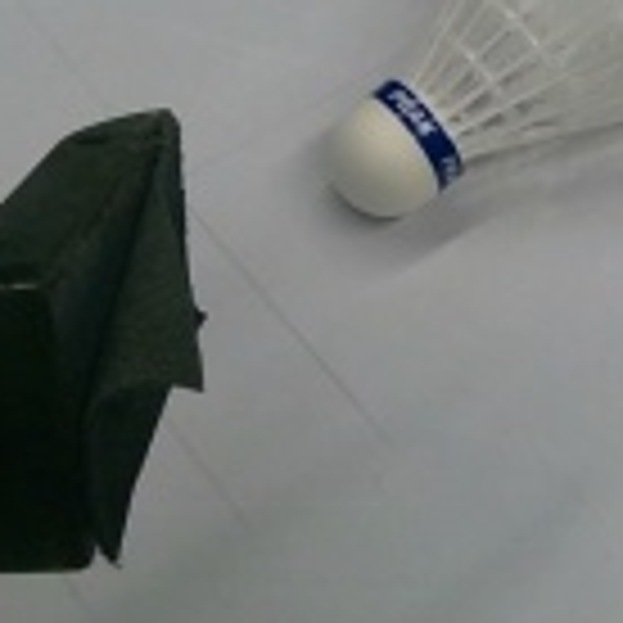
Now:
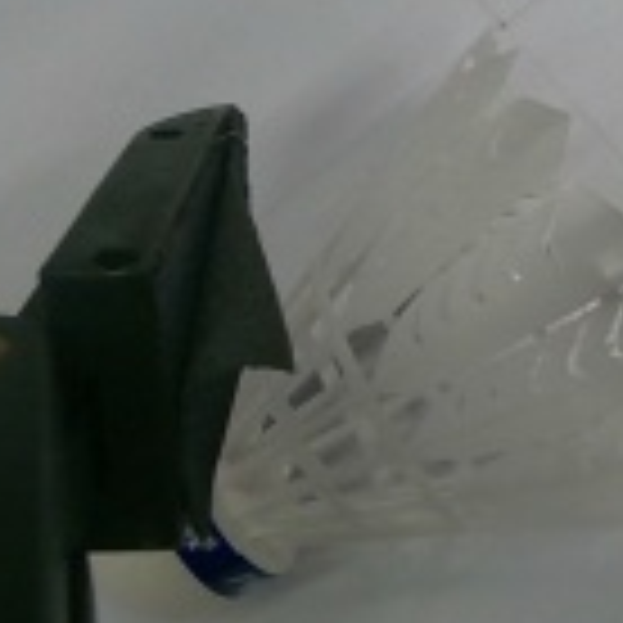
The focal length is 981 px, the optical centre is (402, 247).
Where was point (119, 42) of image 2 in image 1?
out of view
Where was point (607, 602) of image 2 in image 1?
out of view
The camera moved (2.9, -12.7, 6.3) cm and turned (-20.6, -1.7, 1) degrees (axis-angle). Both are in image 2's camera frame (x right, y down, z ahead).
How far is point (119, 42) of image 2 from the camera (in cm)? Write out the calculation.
Match in image 1: out of view, so can't triangulate
Estimated depth ≈ 14.6 cm
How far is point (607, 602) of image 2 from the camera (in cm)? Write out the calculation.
Match in image 1: out of view, so can't triangulate
Estimated depth ≈ 13.9 cm
